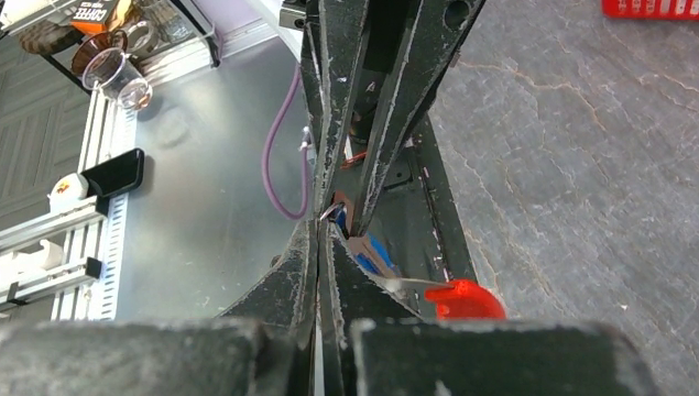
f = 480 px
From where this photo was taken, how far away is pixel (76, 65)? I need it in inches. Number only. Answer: 32.9
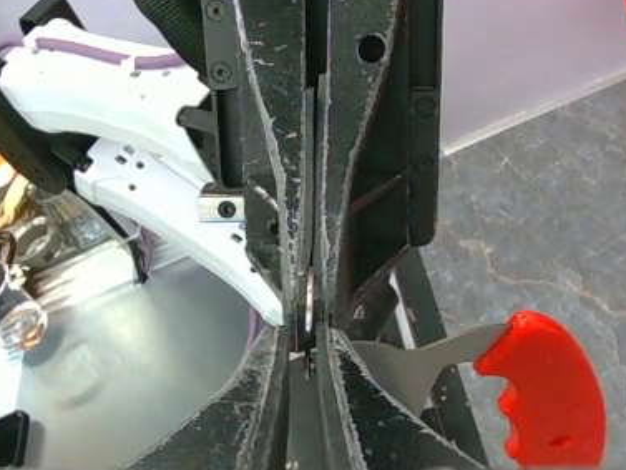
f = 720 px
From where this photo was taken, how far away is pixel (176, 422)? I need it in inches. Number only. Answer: 27.8
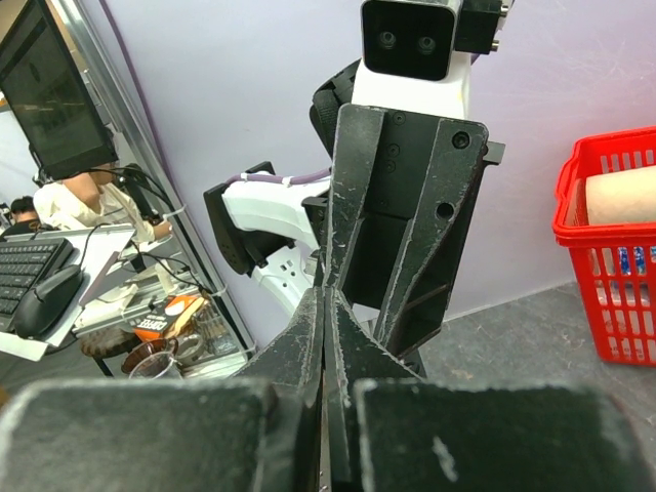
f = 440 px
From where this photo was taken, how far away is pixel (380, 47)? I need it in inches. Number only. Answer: 8.2
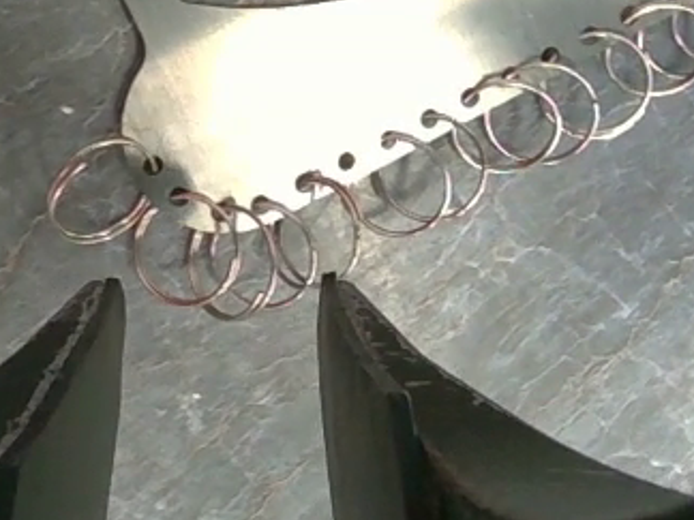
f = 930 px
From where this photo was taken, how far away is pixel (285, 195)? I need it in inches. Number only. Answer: 7.7
